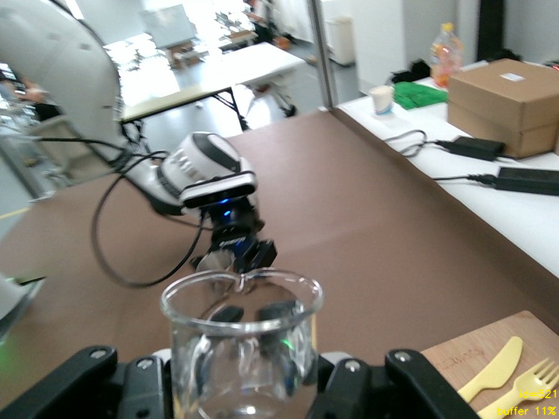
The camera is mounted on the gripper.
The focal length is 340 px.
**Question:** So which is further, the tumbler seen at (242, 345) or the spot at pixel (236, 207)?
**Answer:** The spot at pixel (236, 207).

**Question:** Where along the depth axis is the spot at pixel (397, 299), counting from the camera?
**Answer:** Approx. 51.1 centimetres.

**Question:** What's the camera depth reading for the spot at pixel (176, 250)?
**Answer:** Approx. 76.2 centimetres.

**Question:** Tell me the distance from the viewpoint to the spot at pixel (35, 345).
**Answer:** Approx. 61.7 centimetres.

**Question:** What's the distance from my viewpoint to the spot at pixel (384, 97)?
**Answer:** Approx. 106.8 centimetres.

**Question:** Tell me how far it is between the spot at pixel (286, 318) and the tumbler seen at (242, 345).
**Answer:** Approx. 1.7 centimetres.

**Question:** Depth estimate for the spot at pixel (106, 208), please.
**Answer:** Approx. 104.0 centimetres.

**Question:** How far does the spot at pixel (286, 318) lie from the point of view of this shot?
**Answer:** Approx. 11.7 centimetres.

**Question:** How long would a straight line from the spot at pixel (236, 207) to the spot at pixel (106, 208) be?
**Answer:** Approx. 76.1 centimetres.

